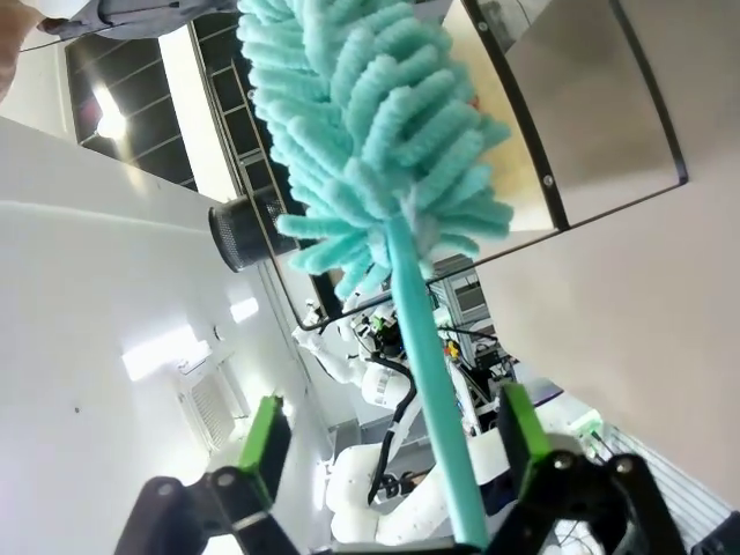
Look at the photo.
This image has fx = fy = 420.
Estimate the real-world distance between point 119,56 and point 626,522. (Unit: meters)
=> 7.19
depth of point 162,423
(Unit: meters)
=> 2.25
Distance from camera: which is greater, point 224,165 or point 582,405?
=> point 224,165
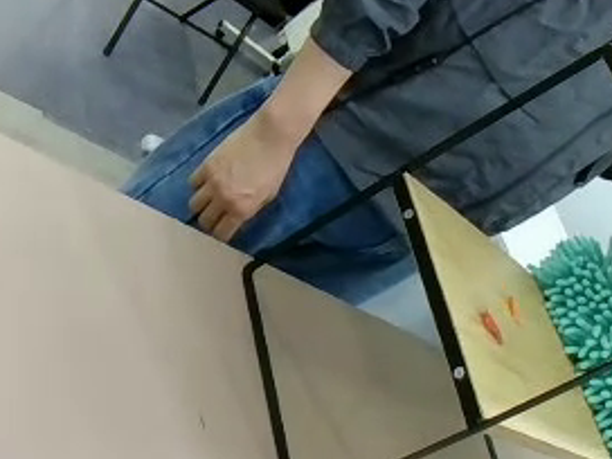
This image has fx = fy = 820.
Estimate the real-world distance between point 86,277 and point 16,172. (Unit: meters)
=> 0.08
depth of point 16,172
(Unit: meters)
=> 0.51
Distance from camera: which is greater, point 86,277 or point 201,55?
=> point 201,55
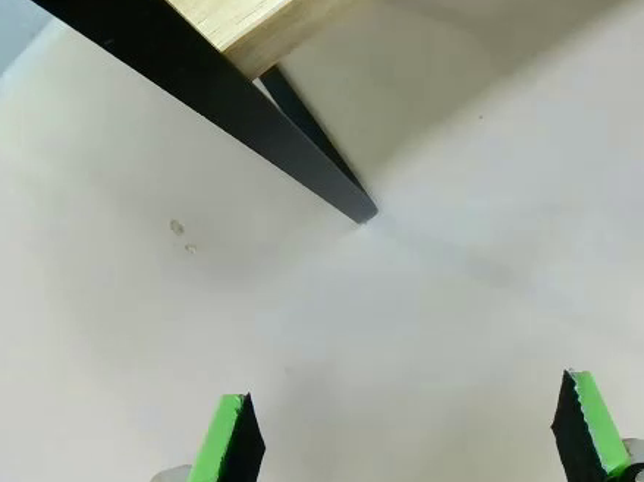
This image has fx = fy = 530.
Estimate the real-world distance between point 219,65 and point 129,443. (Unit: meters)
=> 0.23
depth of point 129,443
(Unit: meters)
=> 0.26
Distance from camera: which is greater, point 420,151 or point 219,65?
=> point 420,151
